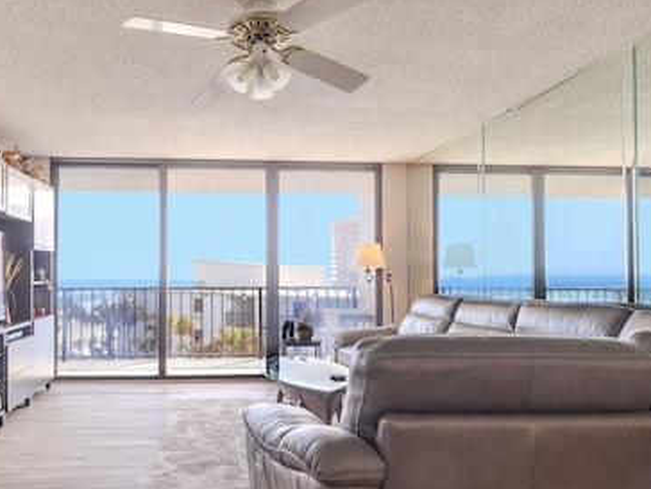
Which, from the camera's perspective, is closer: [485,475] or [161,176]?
[485,475]

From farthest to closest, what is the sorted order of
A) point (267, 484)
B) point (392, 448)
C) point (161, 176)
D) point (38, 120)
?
1. point (161, 176)
2. point (38, 120)
3. point (267, 484)
4. point (392, 448)

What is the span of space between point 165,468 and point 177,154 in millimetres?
3215

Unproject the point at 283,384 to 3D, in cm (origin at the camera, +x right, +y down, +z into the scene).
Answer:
(-30, 93, 308)

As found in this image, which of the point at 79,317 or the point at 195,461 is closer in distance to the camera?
the point at 195,461

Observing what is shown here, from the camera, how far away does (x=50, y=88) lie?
115 inches

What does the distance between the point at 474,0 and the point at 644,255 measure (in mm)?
1873

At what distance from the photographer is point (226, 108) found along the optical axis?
3.54m

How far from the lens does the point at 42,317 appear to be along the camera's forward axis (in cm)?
406

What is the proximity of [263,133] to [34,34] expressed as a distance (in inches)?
85.3

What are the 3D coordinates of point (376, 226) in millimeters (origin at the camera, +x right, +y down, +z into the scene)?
(521, -189, 5698)

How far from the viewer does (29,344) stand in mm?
3658

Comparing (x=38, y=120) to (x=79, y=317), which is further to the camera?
(x=79, y=317)

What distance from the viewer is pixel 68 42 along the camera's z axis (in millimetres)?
2372

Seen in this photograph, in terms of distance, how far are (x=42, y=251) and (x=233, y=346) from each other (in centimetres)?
269

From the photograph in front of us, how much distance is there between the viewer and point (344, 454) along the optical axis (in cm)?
118

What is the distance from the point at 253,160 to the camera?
520 centimetres

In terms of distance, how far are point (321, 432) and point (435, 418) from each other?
30cm

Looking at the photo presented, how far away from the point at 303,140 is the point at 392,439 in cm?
369

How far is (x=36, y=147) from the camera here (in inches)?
168

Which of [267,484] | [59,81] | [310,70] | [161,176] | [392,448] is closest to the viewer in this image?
[392,448]

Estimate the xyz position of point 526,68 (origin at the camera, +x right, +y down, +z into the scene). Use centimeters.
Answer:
(118, -106, 329)

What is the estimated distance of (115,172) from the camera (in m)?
4.97
